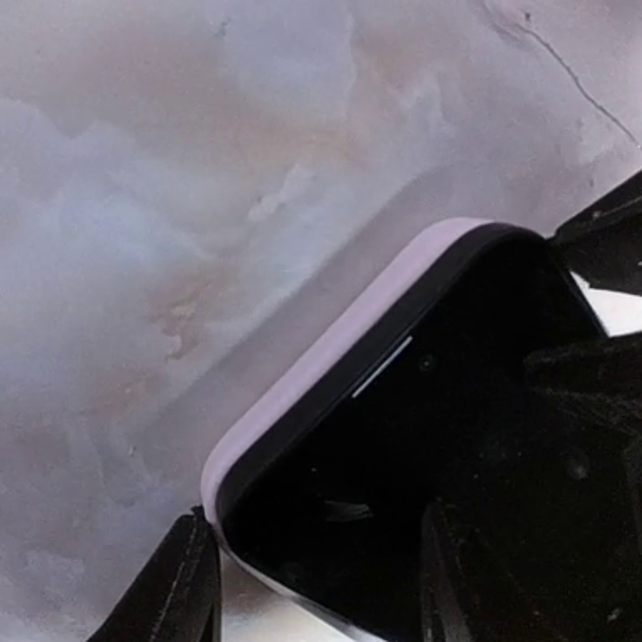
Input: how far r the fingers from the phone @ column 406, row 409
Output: 3.1 cm
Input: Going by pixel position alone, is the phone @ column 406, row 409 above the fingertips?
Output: yes
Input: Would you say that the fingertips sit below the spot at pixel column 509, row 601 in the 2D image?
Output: no
